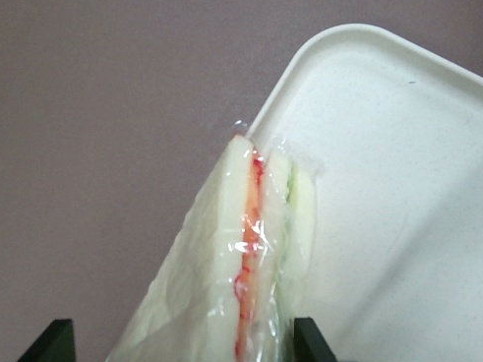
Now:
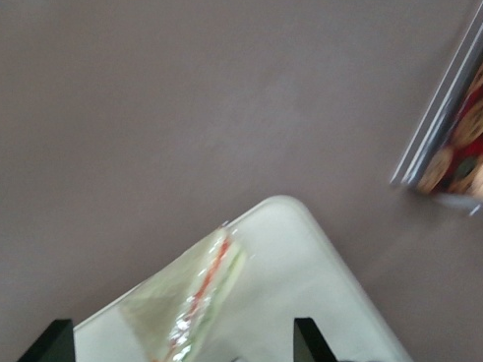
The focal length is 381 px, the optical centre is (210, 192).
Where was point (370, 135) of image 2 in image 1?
out of view
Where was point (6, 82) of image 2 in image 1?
out of view
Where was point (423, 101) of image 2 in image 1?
out of view
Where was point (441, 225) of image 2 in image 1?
out of view
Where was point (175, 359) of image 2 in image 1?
out of view
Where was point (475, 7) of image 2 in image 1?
out of view
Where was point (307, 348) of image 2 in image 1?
on the gripper
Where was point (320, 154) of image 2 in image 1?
out of view
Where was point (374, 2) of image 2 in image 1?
out of view
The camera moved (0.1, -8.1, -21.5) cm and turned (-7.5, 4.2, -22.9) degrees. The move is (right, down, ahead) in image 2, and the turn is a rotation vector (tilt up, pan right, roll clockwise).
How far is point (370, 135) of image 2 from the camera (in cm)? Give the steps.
In image 1: out of view, so can't triangulate
Depth ≈ 40.8 cm
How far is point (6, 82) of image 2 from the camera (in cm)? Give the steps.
In image 1: out of view, so can't triangulate
Depth ≈ 44.1 cm
